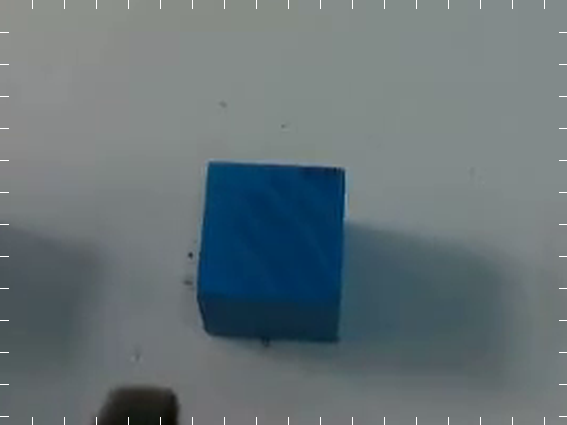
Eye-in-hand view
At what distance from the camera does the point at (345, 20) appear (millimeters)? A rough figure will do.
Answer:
~537mm.
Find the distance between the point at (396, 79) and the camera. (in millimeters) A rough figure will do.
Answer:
~525mm.
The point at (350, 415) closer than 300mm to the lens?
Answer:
No.
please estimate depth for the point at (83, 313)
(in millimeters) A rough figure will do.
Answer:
~487mm.
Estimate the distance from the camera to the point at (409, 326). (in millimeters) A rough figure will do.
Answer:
~483mm.
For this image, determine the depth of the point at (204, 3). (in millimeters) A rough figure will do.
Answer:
~542mm.
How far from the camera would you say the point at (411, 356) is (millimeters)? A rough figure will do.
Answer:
~478mm.
